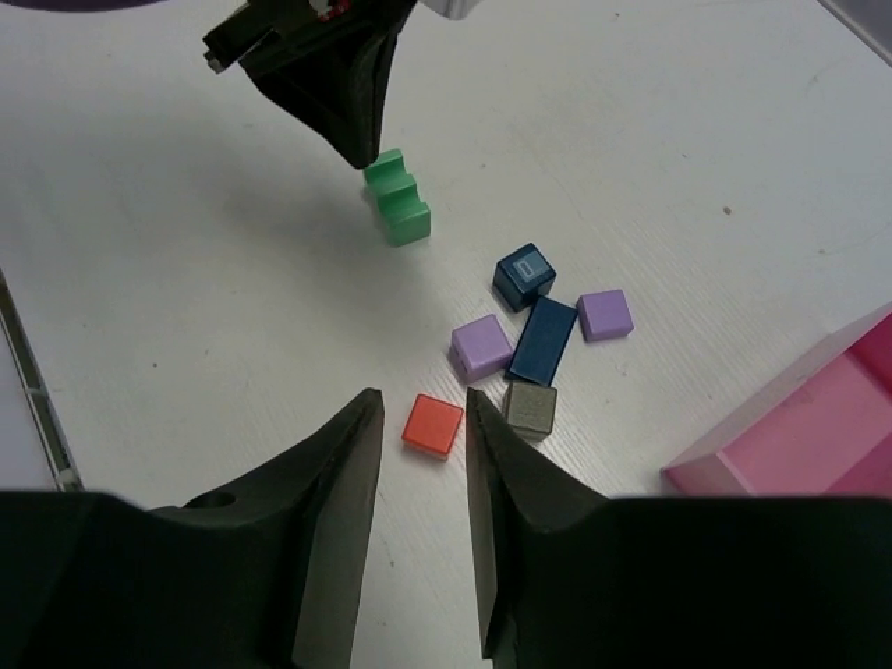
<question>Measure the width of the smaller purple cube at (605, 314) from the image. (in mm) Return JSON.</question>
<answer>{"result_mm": 32}</answer>
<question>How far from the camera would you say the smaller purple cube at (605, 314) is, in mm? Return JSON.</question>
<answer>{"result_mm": 365}</answer>
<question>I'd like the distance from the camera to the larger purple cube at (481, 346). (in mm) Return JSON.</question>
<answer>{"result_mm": 339}</answer>
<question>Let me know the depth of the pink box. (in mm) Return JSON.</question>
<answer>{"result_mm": 356}</answer>
